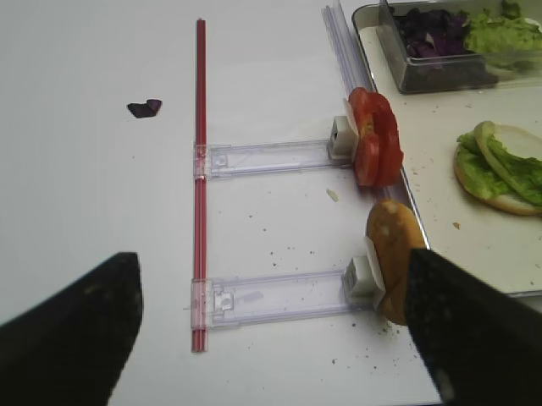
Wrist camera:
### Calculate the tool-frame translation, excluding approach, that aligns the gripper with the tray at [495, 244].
Move 188 mm to the right and 105 mm down.

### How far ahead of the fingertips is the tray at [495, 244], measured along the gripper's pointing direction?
It's 203 mm.

